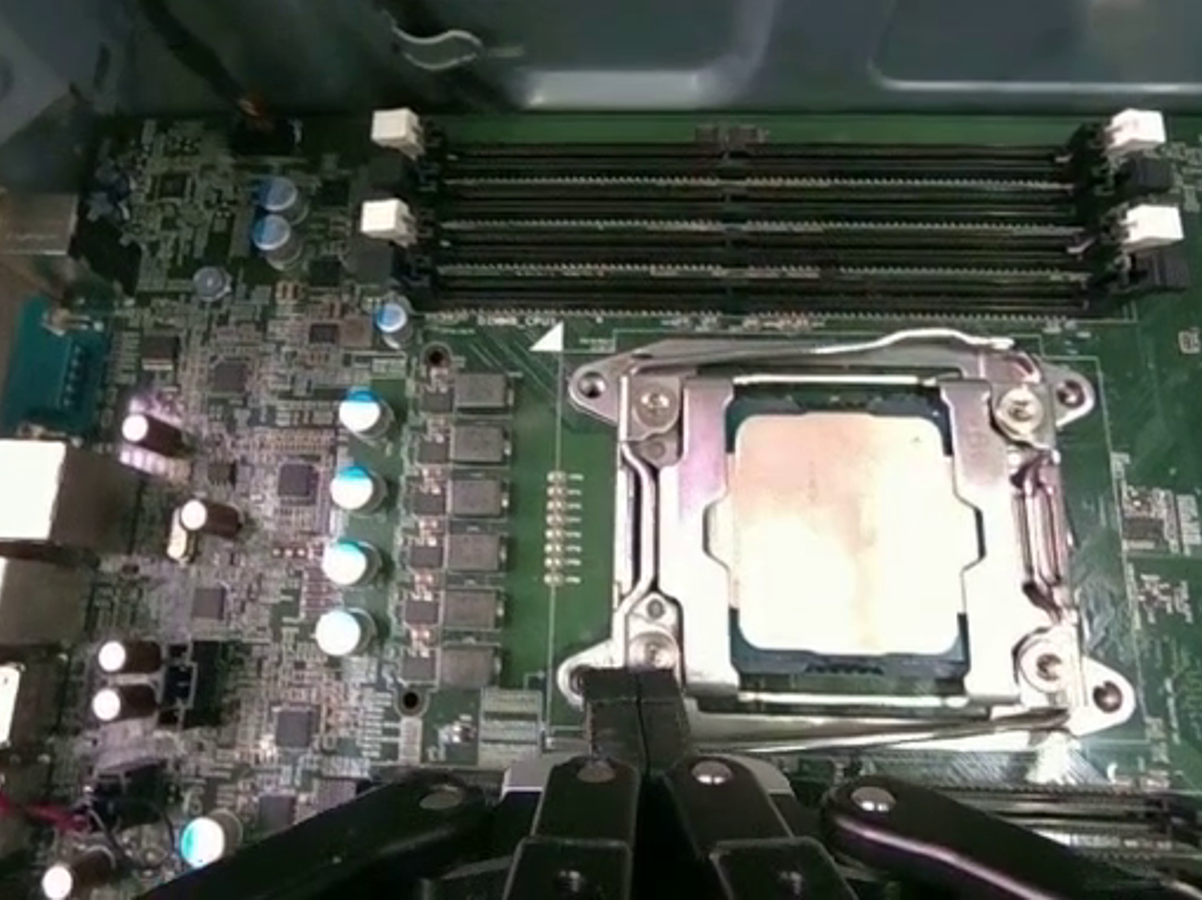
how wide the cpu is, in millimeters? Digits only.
48

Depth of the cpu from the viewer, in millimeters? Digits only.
169

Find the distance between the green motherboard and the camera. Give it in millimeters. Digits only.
180

